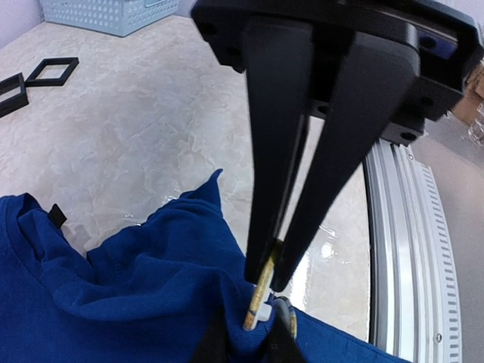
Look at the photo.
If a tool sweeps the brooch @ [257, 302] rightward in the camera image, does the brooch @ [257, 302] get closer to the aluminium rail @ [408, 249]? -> Yes.
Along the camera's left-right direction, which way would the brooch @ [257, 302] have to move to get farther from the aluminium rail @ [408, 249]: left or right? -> Left.
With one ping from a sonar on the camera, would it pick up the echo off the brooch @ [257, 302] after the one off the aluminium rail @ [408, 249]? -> No.
